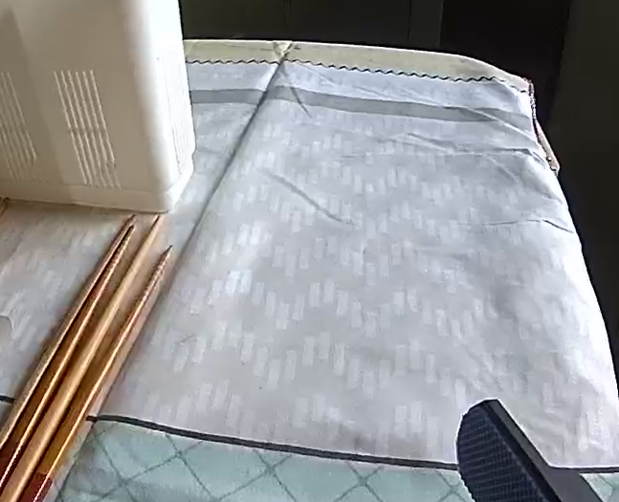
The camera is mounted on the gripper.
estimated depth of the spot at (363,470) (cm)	22.4
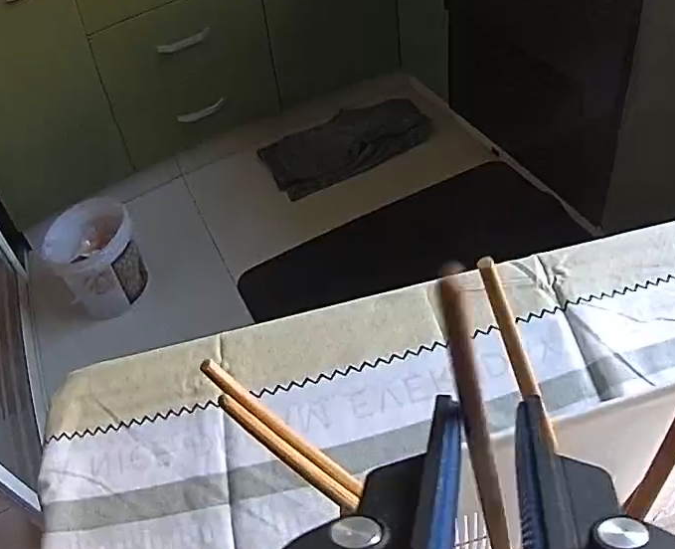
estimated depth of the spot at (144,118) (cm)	159.8
